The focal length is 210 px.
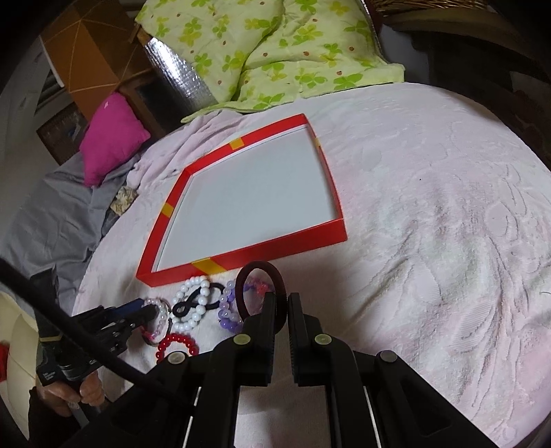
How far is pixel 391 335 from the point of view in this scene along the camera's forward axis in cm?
12.2

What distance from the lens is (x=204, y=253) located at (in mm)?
246

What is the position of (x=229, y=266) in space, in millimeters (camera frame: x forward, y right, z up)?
(210, -50, -24)

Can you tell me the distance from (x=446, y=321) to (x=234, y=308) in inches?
6.99

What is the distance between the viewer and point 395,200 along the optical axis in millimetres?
190

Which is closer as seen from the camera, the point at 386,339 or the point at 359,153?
the point at 386,339

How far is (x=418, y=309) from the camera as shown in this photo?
0.123 metres

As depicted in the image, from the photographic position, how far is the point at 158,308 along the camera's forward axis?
22.5 cm

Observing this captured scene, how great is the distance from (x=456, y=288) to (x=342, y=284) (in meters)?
0.096

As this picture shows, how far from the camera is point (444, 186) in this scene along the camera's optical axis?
0.572 ft

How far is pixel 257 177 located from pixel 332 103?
29.6 centimetres

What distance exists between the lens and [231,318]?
177mm

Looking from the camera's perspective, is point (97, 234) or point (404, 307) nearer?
point (404, 307)

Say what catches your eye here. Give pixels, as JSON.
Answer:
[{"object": "dark maroon ring", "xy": [262, 293]}]

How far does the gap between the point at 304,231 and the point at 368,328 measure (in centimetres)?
9.1

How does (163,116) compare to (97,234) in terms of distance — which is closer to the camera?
(97,234)

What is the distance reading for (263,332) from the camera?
79 millimetres

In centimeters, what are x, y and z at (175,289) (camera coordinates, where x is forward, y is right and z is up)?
(23.8, -12.9, -5.9)
